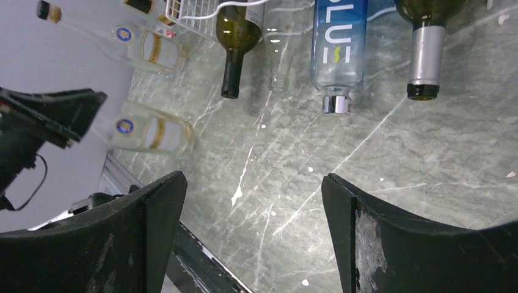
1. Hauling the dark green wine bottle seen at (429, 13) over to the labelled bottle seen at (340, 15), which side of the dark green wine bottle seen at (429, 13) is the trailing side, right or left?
right
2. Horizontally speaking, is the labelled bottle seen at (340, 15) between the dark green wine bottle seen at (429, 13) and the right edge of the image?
no
